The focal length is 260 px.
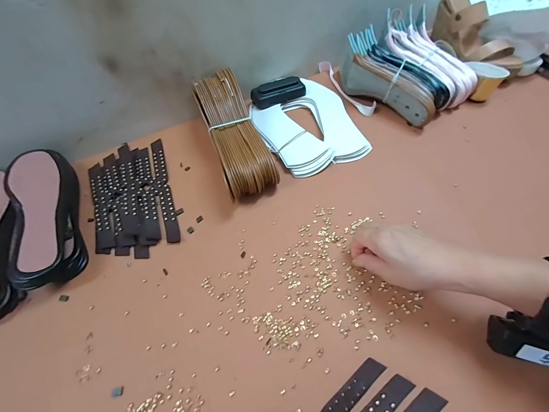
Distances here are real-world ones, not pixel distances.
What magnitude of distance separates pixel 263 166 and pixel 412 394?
315 millimetres

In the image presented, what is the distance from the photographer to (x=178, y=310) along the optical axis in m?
0.314

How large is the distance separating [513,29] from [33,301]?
0.931 metres

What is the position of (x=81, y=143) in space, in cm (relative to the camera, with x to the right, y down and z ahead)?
(-32.3, -10.6, 43.5)

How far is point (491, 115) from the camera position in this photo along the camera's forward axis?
517 mm

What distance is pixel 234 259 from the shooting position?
1.155 ft

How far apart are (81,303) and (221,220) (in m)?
0.196

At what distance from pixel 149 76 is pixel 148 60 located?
25mm

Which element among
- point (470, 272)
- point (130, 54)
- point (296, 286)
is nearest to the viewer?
point (470, 272)

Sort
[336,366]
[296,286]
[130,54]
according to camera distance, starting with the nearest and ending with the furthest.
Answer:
1. [336,366]
2. [296,286]
3. [130,54]

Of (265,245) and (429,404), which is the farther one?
(265,245)

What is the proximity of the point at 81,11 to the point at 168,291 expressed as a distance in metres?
0.378

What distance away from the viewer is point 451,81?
1.536 ft

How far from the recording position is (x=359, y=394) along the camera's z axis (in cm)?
26.1

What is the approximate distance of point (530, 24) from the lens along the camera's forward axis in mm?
490

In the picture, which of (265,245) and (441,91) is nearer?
(265,245)

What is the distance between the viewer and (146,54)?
412mm

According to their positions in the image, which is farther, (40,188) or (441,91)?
(441,91)

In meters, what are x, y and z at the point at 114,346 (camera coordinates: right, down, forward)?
(-0.180, 0.158, 0.295)

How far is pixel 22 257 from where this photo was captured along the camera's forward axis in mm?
304

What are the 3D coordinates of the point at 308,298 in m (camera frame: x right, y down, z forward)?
(0.042, 0.113, 0.319)

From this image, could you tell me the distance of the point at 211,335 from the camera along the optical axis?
29.9 cm

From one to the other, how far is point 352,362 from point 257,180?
252mm
